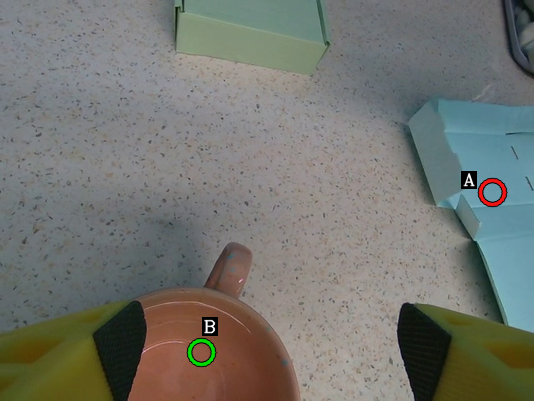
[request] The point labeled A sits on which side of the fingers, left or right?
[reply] right
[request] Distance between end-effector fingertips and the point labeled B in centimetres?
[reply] 12 cm
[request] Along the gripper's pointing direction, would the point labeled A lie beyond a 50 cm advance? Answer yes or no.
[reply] no
